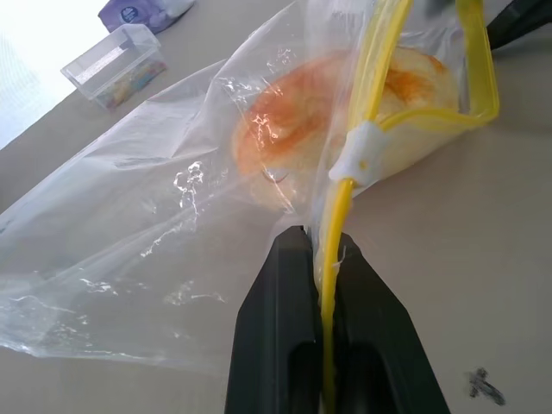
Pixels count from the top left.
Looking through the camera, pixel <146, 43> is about forty-one centimetres away.
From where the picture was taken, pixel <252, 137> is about sixteen centimetres away.
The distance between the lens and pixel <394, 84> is fourteen centimetres.
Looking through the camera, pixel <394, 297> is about six centimetres away.
